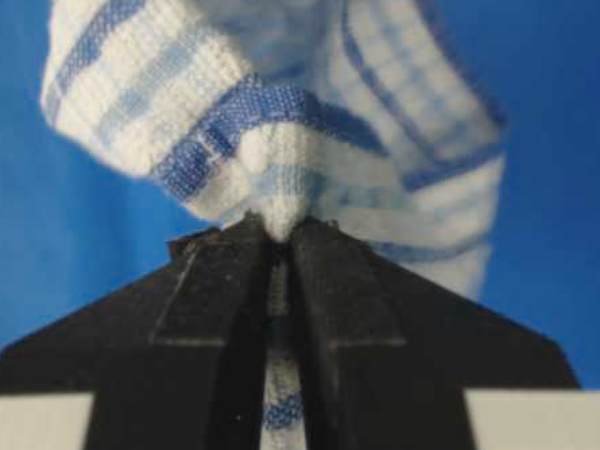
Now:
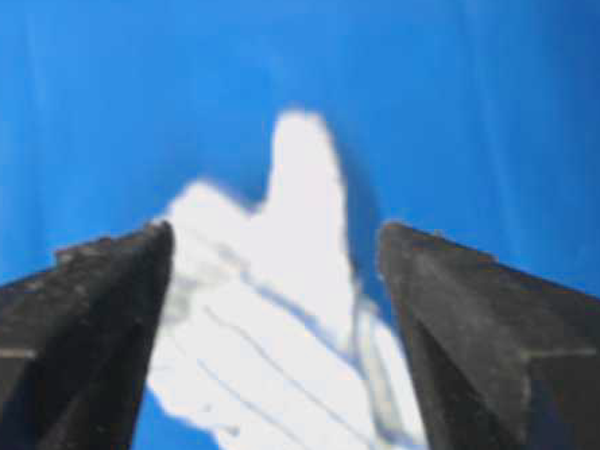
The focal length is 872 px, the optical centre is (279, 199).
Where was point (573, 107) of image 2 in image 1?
out of view
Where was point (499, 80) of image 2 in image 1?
out of view
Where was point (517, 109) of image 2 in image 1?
out of view
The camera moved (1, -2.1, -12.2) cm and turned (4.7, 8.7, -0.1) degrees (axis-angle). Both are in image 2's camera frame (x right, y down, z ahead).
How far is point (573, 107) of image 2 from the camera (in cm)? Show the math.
In image 1: out of view, so can't triangulate
Depth ≈ 55.4 cm
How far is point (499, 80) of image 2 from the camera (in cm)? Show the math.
In image 1: out of view, so can't triangulate
Depth ≈ 55.5 cm
